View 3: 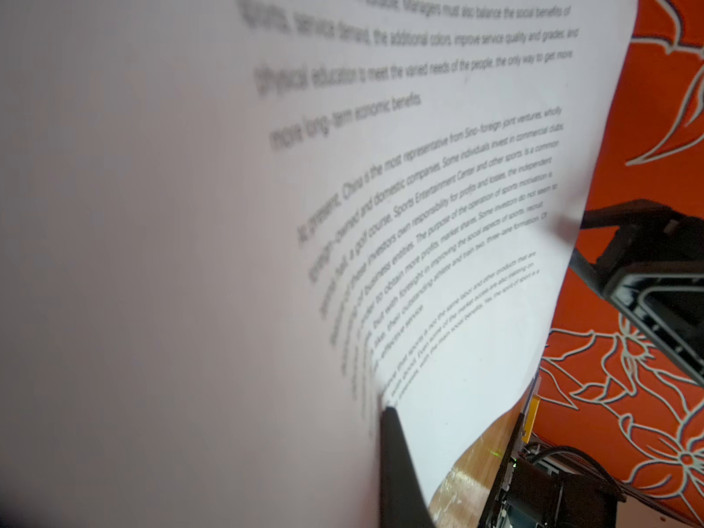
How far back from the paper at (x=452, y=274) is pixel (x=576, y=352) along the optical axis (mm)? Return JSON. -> {"estimate_mm": 504}
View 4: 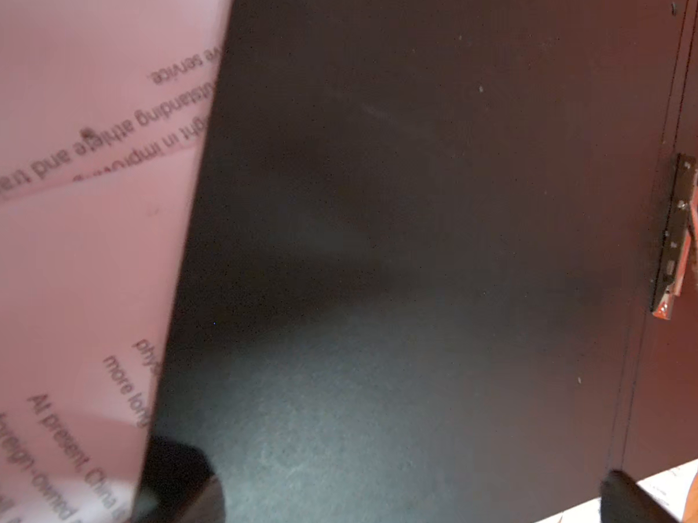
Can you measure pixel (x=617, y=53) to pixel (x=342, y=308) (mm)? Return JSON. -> {"estimate_mm": 180}
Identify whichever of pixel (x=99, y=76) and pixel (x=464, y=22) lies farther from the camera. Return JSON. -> {"estimate": "pixel (x=464, y=22)"}
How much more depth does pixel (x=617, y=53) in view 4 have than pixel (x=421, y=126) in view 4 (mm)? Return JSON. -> {"estimate_mm": 53}
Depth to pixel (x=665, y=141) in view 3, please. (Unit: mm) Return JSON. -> {"estimate_mm": 426}
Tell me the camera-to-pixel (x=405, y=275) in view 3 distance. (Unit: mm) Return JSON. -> {"estimate_mm": 93}
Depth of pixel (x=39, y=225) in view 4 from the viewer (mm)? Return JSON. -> {"estimate_mm": 84}
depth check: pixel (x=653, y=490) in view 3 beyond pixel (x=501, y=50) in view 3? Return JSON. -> {"estimate": true}
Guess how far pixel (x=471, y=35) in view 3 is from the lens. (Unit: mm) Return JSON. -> {"estimate_mm": 75}
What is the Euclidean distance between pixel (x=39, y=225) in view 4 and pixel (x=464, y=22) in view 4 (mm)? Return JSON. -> {"estimate_mm": 126}
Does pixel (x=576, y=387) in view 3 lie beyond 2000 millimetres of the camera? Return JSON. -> {"estimate": false}
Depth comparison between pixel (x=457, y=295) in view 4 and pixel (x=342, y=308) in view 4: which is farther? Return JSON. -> {"estimate": "pixel (x=457, y=295) in view 4"}
